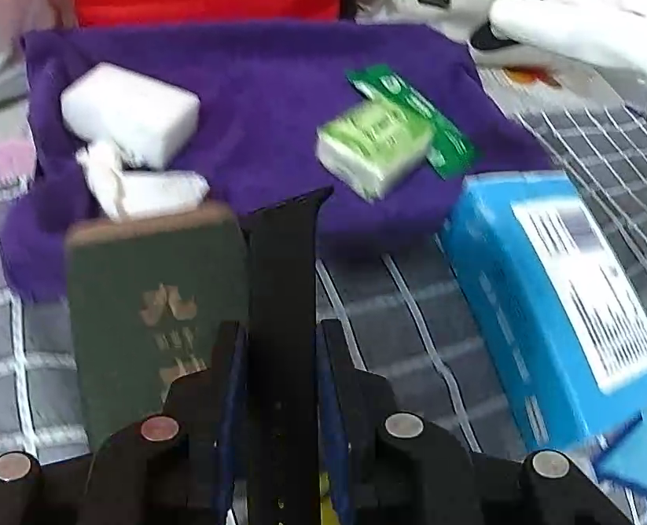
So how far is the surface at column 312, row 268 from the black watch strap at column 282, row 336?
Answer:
2 centimeters
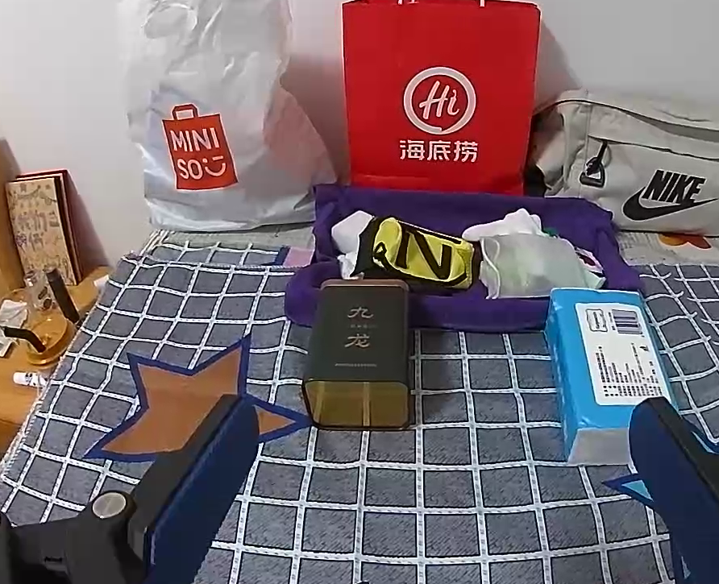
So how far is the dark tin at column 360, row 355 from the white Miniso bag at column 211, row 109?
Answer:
31 centimeters
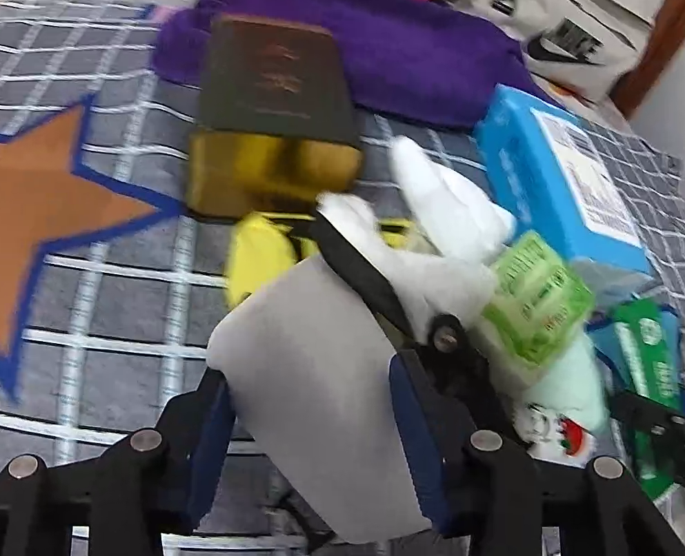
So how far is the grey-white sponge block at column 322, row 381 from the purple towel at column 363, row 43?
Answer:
34 centimeters
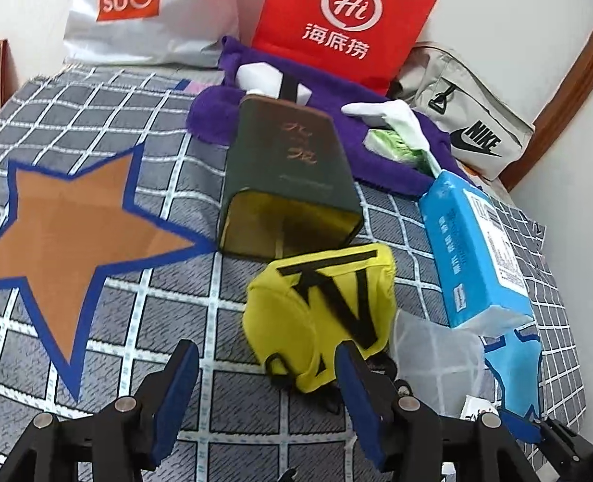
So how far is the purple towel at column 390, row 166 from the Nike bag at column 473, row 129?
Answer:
31 centimeters
